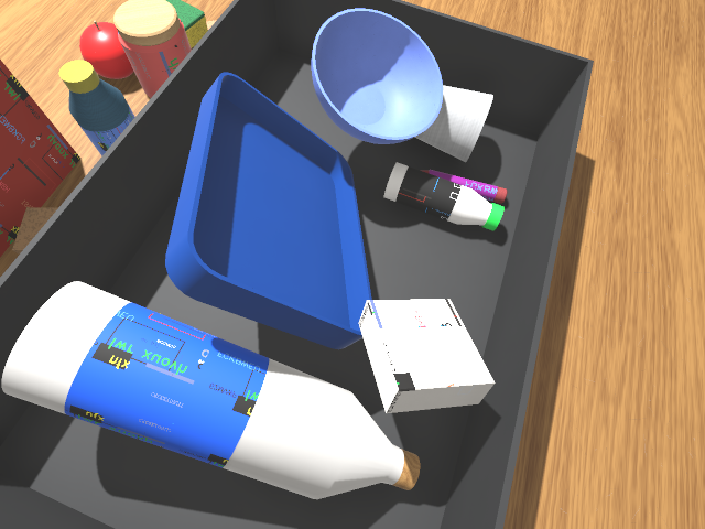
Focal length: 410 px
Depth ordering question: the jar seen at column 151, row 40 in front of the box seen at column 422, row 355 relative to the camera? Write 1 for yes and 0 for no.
0
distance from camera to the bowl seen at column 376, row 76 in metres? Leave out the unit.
0.487
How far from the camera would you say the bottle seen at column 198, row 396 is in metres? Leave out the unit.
0.286
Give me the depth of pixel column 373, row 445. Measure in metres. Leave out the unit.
0.331
